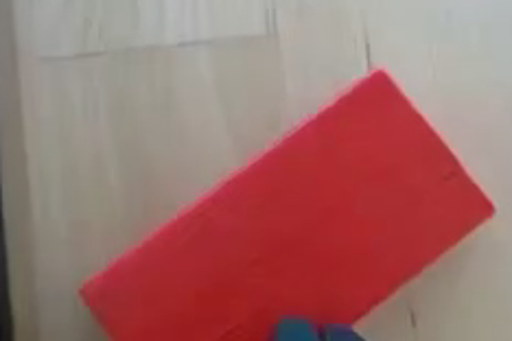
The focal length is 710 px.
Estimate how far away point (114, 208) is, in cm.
11.3
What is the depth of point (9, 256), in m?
0.112
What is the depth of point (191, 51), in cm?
11.4
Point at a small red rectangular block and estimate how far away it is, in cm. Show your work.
Position in the image: (318, 228)
Edges: (230, 175), (340, 323)
Apparent size = √((340 - 230)² + (323 - 175)²) = 184 px
True size ≈ 2.6 cm
Distance = focal length · true size / apparent size = 710 · 2.6 / 184 = 10.0 cm
